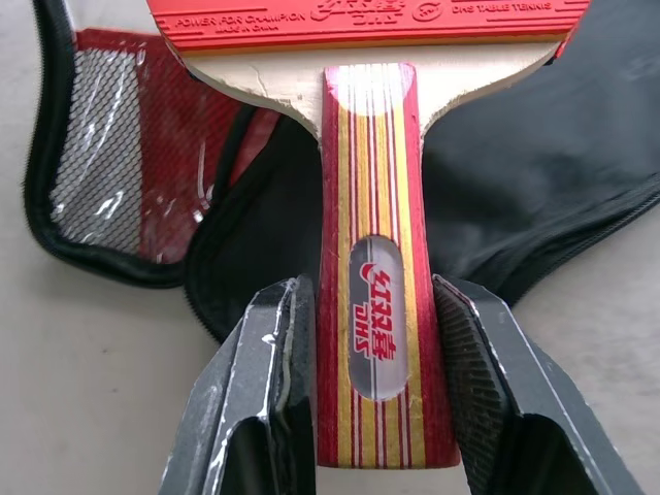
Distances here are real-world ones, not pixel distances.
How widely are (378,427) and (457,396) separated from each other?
16 millimetres

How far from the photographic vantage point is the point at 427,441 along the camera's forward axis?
0.078 metres

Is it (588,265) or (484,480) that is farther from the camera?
(588,265)

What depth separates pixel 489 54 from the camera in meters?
0.110

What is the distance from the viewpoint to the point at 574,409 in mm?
57

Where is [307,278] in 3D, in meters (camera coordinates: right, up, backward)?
(-0.004, -0.007, -0.094)

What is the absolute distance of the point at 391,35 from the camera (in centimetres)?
10.9

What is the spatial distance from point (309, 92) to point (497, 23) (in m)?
0.054

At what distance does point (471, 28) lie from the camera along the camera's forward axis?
109mm

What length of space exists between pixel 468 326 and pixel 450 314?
0.011 metres

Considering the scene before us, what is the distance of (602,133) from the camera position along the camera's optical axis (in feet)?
0.488

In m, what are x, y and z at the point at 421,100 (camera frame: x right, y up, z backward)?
(0.025, 0.039, -0.106)

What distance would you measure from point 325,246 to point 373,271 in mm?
13

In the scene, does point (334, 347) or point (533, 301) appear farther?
point (533, 301)

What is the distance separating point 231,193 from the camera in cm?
16.9

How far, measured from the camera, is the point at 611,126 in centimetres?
14.9

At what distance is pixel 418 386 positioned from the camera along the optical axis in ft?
0.266

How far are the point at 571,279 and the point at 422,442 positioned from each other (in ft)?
0.316

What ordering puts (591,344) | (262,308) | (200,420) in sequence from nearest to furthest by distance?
(200,420) → (262,308) → (591,344)

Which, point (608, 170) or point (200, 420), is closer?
point (200, 420)

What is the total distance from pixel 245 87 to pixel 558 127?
0.385ft

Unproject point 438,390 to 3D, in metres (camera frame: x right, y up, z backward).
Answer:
(0.023, -0.029, -0.082)

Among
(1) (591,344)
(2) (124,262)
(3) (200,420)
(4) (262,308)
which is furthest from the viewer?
(2) (124,262)
